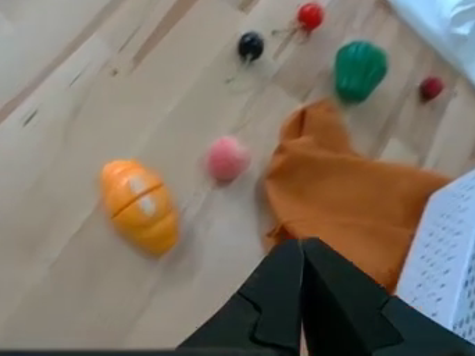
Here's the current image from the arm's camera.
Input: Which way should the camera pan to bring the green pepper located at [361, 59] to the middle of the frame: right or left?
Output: Right
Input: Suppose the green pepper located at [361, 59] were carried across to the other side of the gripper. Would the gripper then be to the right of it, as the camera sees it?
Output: Yes
